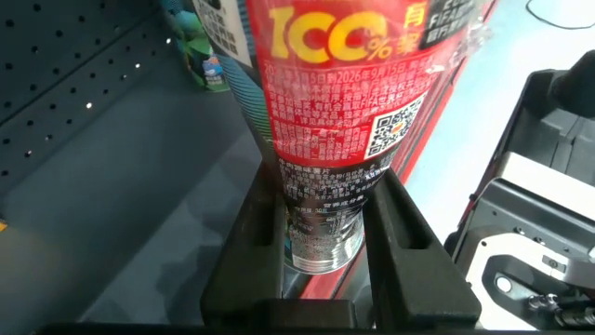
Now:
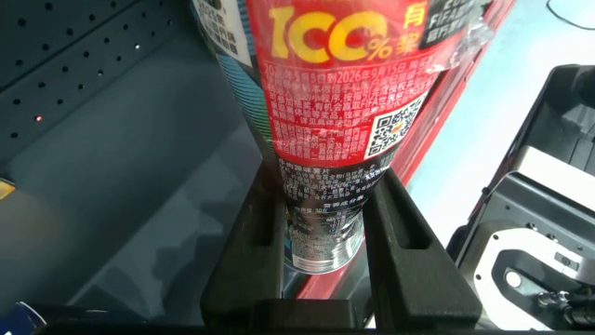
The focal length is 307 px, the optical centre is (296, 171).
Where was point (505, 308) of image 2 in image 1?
[496, 313]
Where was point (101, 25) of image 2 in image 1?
[88, 61]
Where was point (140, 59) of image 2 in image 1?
[128, 89]
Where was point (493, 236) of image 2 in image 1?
[481, 243]
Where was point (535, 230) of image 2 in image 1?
[522, 234]
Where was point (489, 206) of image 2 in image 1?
[476, 212]
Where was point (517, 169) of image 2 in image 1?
[501, 175]
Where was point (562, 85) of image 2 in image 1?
[539, 90]
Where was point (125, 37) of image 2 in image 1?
[112, 70]
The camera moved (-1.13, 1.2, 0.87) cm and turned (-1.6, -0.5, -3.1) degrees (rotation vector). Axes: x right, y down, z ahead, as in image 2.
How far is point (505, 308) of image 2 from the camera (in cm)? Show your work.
Same point in image 1: (496, 313)
Lens distortion: small
Without the rotation = (496, 313) rotated by (1.6, 0.5, 3.1) degrees = (490, 314)
Parallax in x = 490 - 505 = -15 px
Pixels from centre = 490 - 296 = 194 px
Depth = (focal length * move right - pixels from centre * move ahead) / parallax = (307 * (-1.13) - 194 * 0.87) / (-15) = (-346.91 - 168.78) / (-15) = -515.69 / (-15) = 34.4 cm
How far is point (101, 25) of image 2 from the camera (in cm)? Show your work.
Same point in image 1: (88, 61)
Lens distortion: small
Without the rotation = (88, 61) rotated by (1.6, 0.5, 3.1) degrees = (96, 41)
Parallax in y = 41 - 25 = 16 px
Pixels from centre = 41 - 171 = -130 px
Depth = (focal length * move down - pixels from centre * move ahead) / parallax = (307 * 1.2 - (-130) * 0.87) / 16 = (368.4 - (-113.1)) / 16 = 481.5 / 16 = 30.1 cm
